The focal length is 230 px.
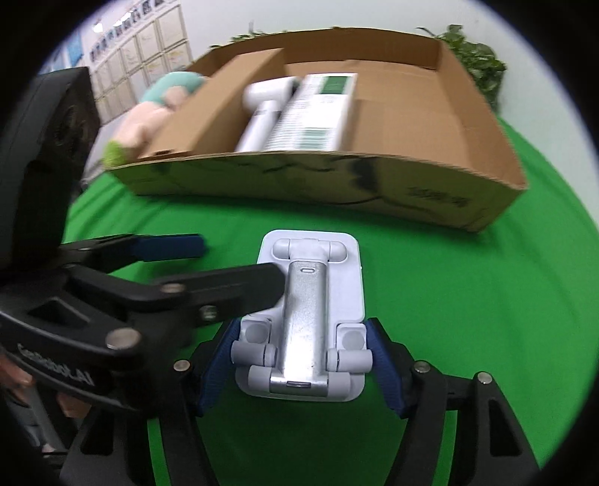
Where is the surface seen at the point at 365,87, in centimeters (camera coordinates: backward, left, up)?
(-24.9, -9.1, 23.9)

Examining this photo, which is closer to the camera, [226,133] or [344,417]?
[344,417]

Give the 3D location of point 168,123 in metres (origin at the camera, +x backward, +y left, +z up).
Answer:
(-0.198, 0.154, 0.153)

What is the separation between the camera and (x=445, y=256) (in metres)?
0.144

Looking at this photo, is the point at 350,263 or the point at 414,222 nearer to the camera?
the point at 350,263

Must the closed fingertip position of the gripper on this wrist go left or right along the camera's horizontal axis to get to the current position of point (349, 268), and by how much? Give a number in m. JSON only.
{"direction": "right", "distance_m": 0.026}

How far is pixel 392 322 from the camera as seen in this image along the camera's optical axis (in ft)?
0.410

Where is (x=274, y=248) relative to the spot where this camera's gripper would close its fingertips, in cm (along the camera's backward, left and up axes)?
(-0.6, 1.7, 4.1)

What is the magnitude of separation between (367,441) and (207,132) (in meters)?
0.264

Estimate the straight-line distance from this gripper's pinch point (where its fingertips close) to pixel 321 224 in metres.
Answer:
0.075

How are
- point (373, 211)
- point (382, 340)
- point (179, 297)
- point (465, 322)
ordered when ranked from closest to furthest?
point (179, 297), point (382, 340), point (465, 322), point (373, 211)

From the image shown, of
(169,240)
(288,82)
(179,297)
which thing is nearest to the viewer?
(179,297)

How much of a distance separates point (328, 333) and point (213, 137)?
0.197 meters

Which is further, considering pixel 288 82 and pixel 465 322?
pixel 288 82

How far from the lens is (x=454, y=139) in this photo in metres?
0.185

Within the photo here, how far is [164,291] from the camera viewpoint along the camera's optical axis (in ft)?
0.199

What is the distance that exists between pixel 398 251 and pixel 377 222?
0.097ft

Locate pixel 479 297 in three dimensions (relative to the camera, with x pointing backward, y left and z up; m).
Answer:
(-0.123, -0.124, -0.029)

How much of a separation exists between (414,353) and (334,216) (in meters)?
0.115

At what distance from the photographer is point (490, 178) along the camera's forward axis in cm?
9.5

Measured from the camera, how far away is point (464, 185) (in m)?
0.111

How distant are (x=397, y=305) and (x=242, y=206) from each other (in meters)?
0.149

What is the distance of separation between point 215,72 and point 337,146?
0.424 meters

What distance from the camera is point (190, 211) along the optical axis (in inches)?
8.06

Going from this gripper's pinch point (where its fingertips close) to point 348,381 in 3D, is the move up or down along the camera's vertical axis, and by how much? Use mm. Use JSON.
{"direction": "down", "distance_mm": 22}

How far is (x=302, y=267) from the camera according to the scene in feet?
0.397

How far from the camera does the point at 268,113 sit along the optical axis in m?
0.203
